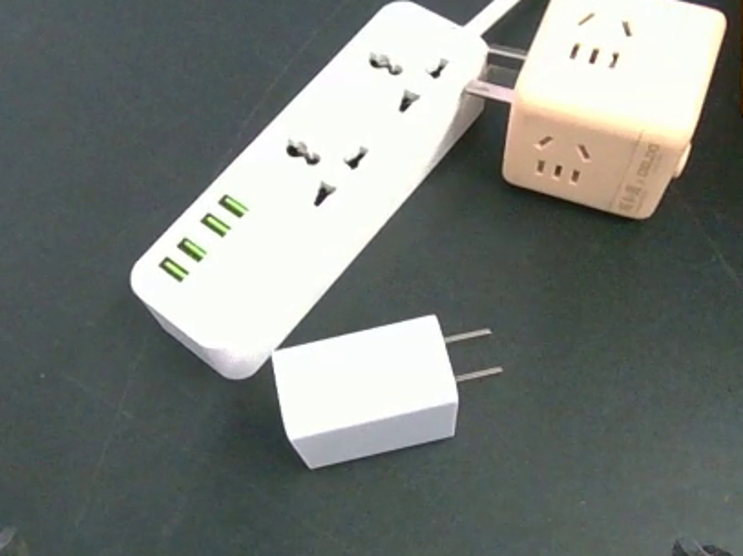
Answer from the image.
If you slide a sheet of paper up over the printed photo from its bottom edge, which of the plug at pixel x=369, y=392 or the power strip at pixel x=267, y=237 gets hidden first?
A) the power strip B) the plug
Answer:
B
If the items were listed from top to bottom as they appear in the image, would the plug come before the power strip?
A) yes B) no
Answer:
B
